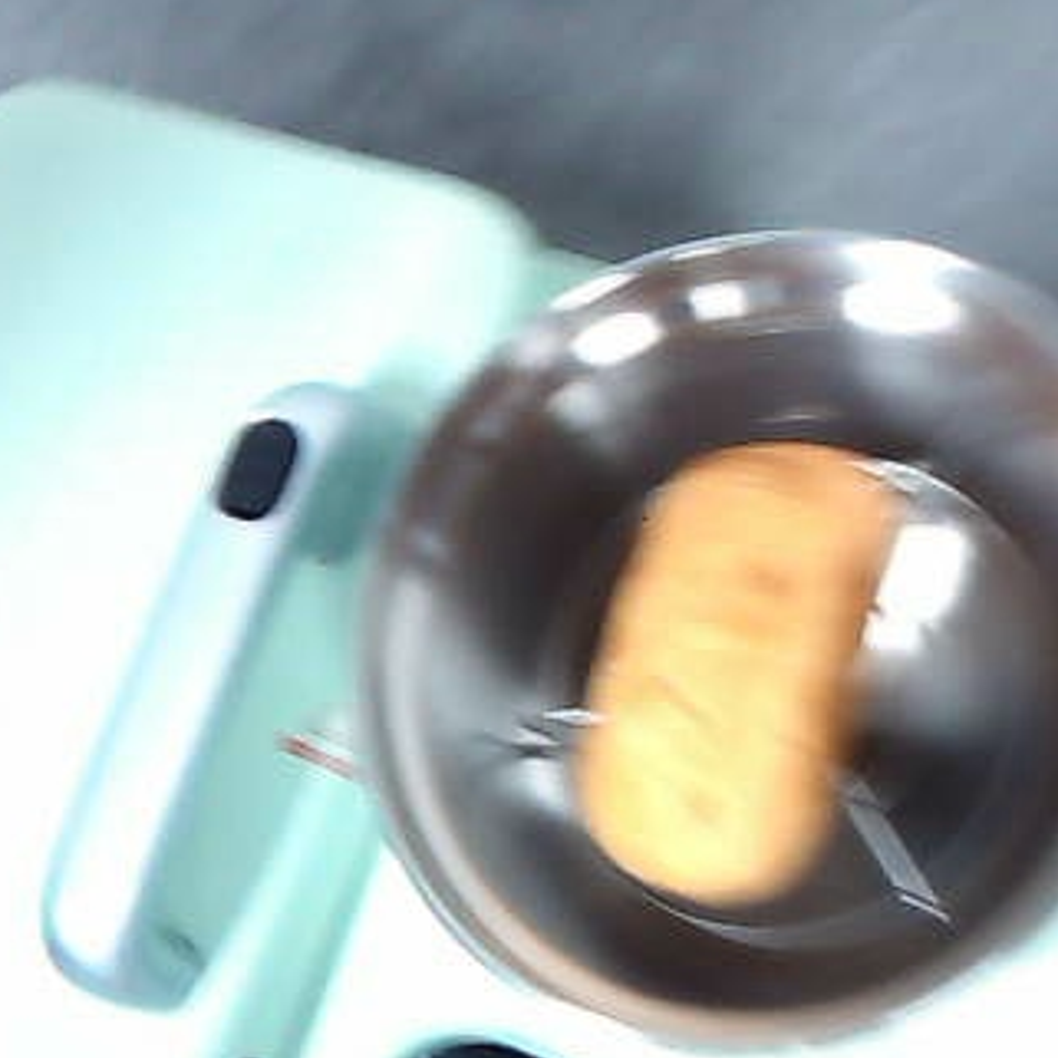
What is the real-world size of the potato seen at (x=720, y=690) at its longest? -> approximately 9.0 centimetres
